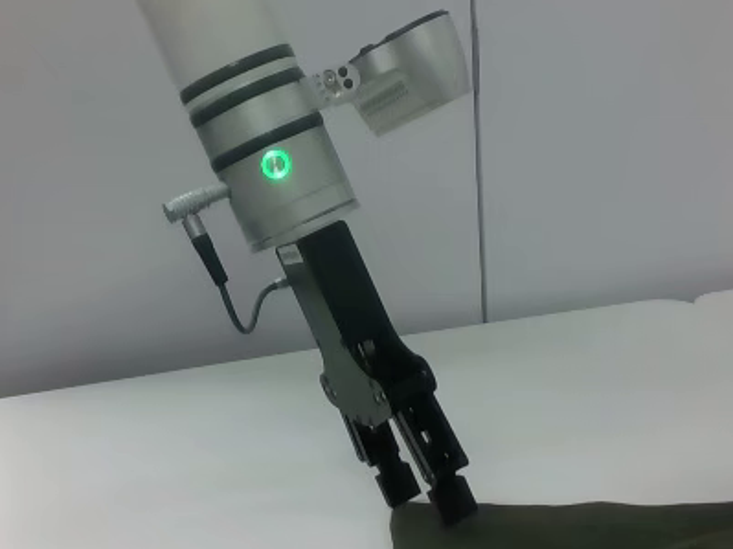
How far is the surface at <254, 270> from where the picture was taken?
It's 86.1 centimetres away.
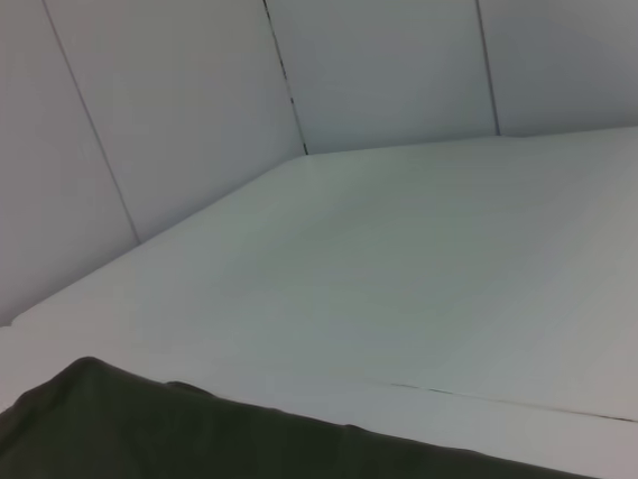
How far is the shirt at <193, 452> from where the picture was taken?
It's 45.5 centimetres away.
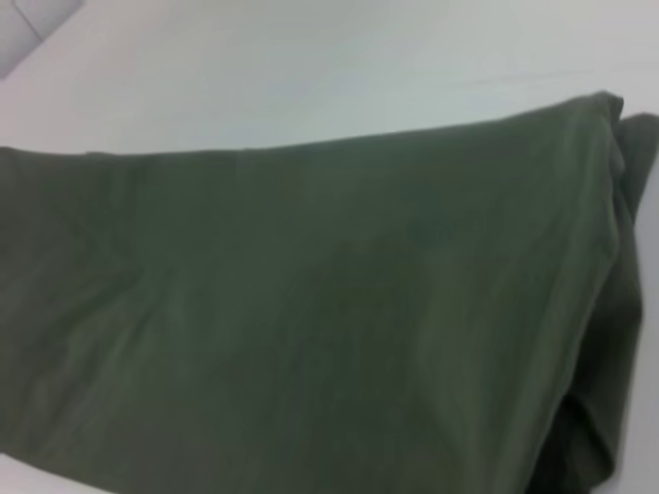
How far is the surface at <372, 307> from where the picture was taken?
It's 28.8 centimetres away.
